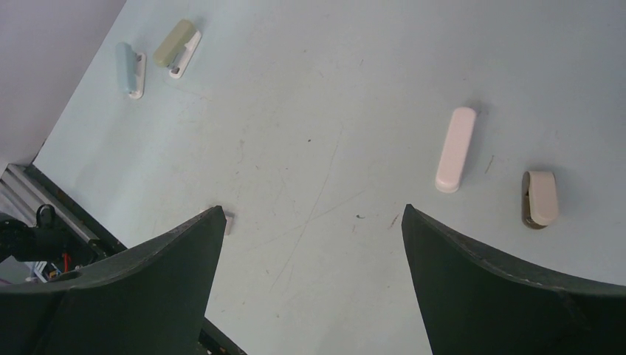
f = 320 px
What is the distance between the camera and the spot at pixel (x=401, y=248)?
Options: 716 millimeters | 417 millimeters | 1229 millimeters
417 millimeters
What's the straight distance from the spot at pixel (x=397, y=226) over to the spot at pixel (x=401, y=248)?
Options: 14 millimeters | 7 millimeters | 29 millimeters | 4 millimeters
29 millimeters
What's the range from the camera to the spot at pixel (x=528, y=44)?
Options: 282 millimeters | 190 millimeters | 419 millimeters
419 millimeters
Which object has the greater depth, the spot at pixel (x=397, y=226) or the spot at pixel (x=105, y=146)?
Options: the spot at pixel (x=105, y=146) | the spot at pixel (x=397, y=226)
the spot at pixel (x=105, y=146)
